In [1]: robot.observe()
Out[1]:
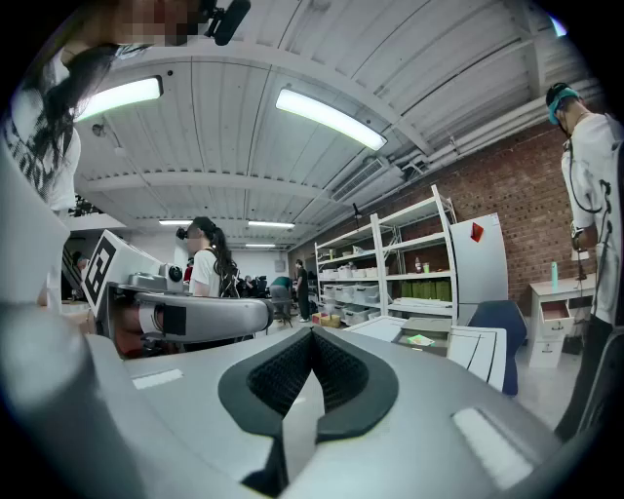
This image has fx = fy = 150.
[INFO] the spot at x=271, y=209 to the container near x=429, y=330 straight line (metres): 3.83
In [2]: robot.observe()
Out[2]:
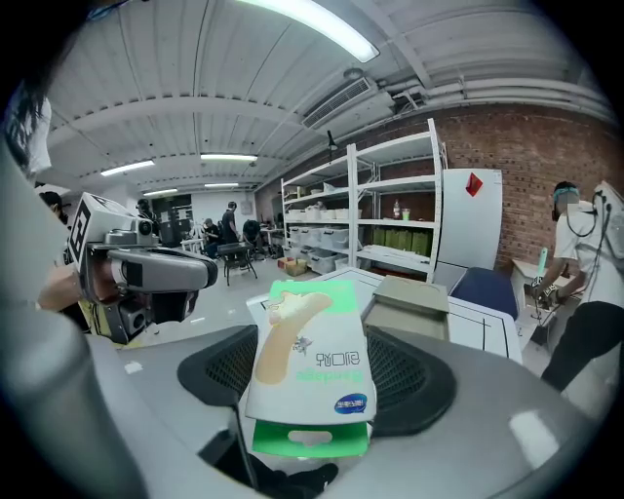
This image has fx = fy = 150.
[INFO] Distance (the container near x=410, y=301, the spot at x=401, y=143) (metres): 1.58
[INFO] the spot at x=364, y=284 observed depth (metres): 0.63
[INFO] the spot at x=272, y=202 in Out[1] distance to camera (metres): 3.33
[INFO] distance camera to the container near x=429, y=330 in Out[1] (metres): 0.53
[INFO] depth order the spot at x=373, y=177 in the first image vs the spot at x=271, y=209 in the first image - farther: spot at x=271, y=209 in the first image
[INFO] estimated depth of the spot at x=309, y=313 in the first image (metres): 3.73
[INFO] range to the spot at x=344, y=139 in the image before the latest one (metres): 1.69
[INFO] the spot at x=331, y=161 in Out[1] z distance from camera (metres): 2.14
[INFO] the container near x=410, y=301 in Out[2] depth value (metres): 0.38
